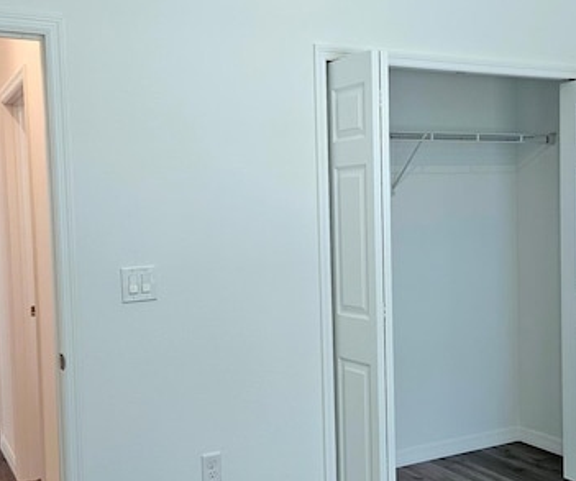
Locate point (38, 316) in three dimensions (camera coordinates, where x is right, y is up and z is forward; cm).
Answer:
(-114, -35, 382)

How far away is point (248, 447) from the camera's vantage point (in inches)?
125

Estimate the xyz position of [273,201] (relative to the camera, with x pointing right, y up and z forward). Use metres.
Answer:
(-0.06, 0.15, 3.20)

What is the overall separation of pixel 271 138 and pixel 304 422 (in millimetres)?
1141

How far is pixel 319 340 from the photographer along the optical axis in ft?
10.9

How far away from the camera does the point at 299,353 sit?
129 inches

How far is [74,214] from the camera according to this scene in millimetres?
2841

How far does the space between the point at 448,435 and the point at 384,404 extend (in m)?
1.58

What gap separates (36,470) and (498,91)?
332cm

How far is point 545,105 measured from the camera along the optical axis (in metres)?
4.54

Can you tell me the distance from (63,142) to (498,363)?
2.93 metres

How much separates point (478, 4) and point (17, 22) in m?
1.98

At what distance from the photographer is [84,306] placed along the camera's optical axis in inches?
113

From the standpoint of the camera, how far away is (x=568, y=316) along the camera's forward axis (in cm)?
401

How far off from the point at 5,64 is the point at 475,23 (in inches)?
92.1

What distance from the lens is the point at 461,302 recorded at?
15.1ft

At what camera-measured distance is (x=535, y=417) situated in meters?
4.69

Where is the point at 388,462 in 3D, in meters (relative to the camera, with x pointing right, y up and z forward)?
(0.39, -0.87, 3.18)

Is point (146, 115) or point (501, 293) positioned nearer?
point (146, 115)

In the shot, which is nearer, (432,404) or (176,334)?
(176,334)

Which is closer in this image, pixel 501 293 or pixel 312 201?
pixel 312 201
